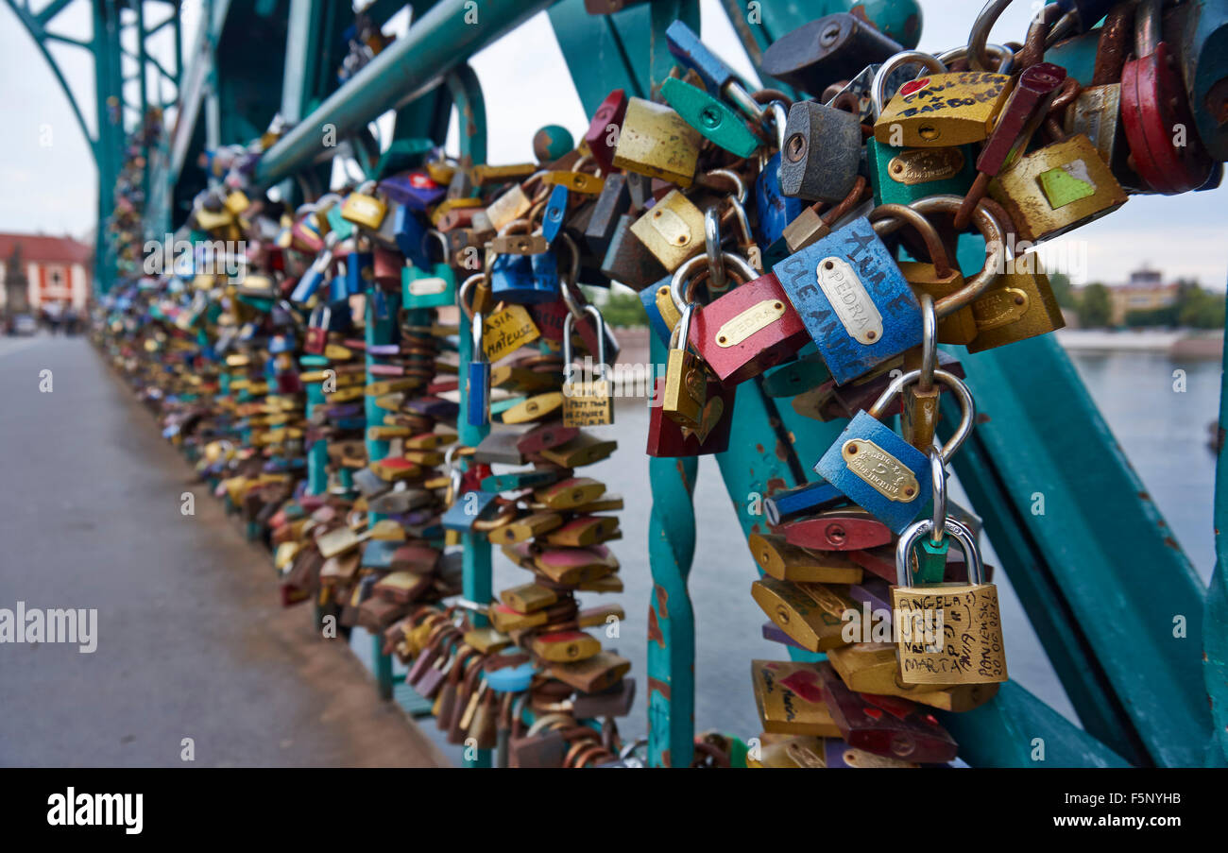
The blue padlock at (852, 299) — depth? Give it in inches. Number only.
14.5
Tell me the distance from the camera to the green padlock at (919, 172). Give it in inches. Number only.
15.5
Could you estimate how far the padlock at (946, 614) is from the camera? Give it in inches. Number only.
14.1
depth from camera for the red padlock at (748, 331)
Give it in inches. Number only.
15.5
